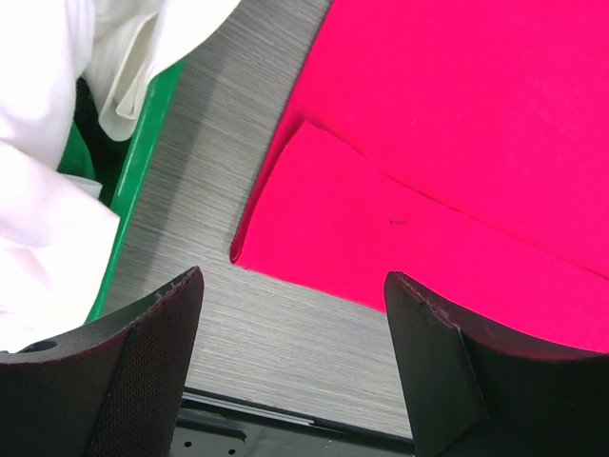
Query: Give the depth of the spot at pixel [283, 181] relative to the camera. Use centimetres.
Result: 27.4
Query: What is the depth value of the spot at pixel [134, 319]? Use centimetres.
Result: 9.3
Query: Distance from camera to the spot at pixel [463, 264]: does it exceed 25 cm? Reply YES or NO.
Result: YES
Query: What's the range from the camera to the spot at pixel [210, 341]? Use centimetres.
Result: 30.1
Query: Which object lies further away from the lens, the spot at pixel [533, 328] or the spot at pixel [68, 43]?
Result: spot at pixel [533, 328]
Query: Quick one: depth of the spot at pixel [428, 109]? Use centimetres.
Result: 28.5
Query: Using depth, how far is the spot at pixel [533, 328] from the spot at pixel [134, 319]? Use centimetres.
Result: 41.1
